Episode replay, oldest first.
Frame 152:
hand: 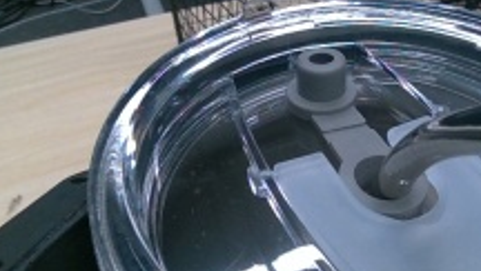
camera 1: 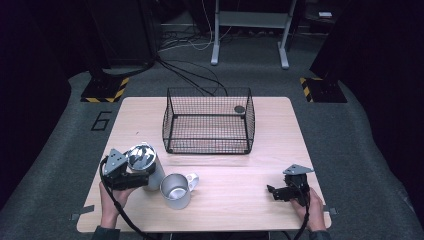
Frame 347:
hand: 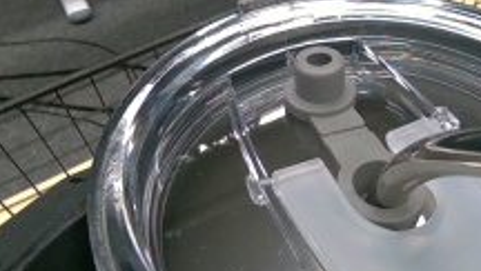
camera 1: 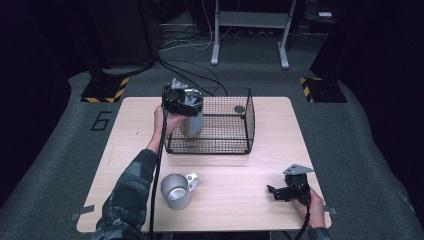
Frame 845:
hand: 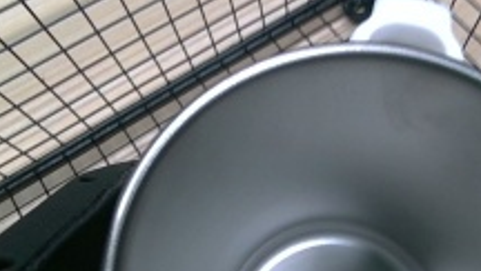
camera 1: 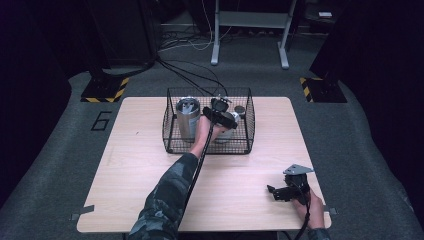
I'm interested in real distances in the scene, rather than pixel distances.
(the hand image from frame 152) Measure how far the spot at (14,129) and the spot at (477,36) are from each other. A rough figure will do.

about 35 cm

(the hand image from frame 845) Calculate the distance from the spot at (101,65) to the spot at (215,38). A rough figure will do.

about 6 cm

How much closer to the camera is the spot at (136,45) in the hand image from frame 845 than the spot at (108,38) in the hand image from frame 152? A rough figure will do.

24 cm

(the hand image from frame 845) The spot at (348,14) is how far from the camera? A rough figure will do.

about 23 cm

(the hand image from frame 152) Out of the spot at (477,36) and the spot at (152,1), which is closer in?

the spot at (477,36)

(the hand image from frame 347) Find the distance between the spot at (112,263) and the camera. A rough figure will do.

about 7 cm

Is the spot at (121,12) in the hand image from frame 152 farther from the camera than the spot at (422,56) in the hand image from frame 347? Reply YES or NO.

YES

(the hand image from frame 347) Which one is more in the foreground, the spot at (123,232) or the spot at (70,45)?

the spot at (123,232)

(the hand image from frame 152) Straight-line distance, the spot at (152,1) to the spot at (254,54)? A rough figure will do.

about 197 cm

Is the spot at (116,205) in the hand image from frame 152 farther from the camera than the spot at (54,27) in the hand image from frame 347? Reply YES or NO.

NO

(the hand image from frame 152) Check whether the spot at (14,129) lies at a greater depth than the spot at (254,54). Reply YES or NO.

YES

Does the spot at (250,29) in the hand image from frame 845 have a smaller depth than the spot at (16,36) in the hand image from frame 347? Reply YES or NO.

YES

